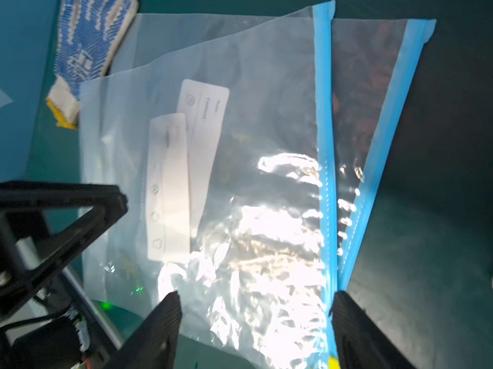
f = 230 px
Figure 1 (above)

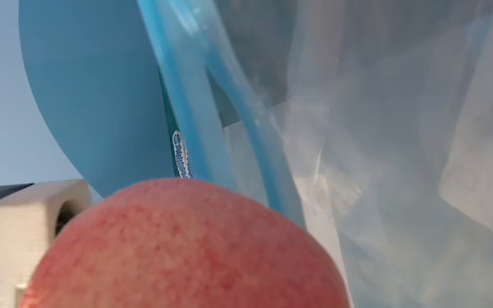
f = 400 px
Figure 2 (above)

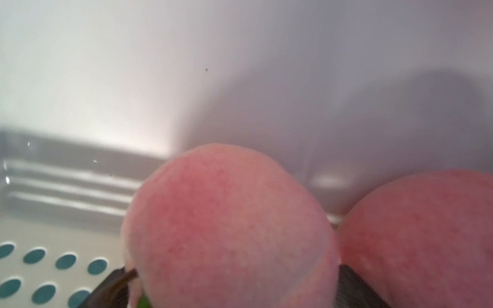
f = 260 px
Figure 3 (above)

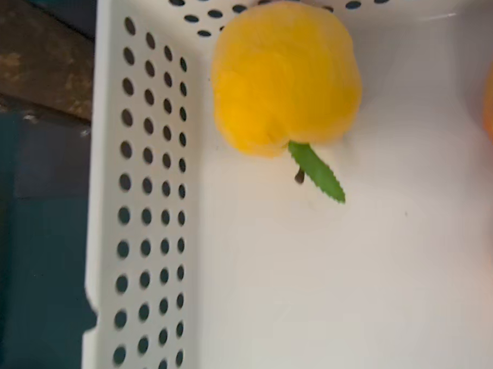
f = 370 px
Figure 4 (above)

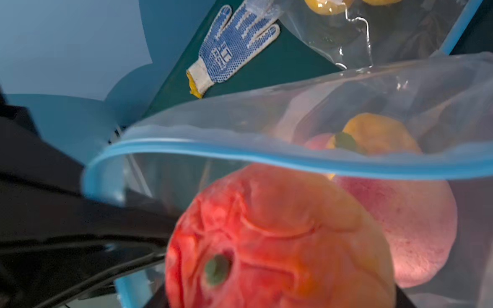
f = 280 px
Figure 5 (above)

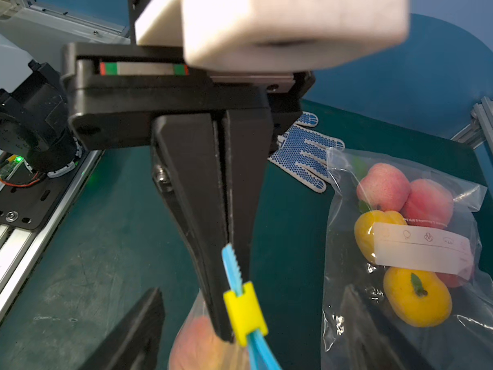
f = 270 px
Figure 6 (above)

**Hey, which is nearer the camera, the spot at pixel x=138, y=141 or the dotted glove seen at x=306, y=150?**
the spot at pixel x=138, y=141

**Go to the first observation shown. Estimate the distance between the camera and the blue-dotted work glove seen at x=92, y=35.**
around 0.315m

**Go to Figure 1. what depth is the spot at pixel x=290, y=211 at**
around 0.188m

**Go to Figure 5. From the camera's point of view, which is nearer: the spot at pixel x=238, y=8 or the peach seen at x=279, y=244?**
the peach seen at x=279, y=244

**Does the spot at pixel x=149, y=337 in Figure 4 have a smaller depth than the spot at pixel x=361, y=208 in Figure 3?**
nope

